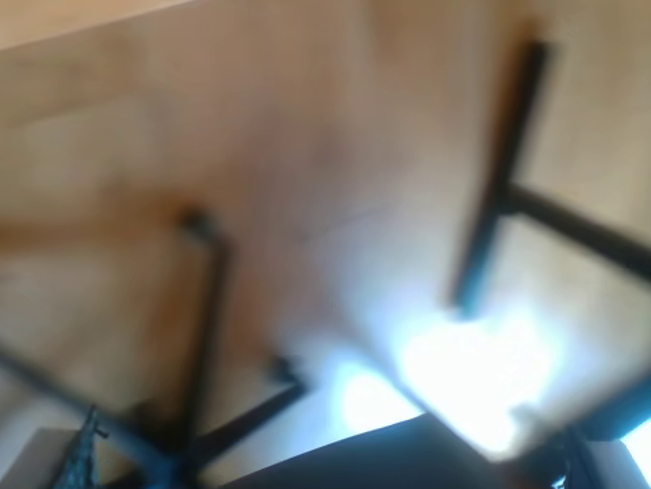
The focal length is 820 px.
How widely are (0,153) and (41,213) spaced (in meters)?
0.04

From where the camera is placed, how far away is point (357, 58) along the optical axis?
440 millimetres

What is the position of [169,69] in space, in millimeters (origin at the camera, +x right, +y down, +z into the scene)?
(-67, -75, 358)

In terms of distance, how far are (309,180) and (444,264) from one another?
21.9cm

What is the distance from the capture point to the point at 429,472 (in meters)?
0.47

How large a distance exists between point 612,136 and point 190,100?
0.48 m

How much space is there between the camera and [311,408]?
651 millimetres

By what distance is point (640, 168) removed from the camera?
81.7cm

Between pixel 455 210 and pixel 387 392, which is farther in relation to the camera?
pixel 387 392

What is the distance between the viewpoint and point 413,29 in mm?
457

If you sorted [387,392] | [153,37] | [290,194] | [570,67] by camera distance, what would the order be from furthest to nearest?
1. [387,392]
2. [570,67]
3. [290,194]
4. [153,37]

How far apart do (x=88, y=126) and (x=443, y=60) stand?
23.1cm

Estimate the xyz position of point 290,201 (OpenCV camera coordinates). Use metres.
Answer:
(-0.020, -0.025, 0.474)

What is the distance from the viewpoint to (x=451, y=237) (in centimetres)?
63.9

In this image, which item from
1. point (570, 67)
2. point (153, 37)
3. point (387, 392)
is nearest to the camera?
point (153, 37)

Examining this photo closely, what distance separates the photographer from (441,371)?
2.608 ft

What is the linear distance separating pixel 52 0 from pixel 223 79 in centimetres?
12.1

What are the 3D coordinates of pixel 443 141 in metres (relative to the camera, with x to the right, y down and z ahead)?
(0.078, -0.068, 0.545)

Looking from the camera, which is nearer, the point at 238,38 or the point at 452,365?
the point at 238,38

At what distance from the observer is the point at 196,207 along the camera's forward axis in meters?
0.42

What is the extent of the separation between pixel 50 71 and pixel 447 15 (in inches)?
9.38

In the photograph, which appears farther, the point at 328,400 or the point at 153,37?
the point at 328,400

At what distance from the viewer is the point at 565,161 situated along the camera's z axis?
704mm
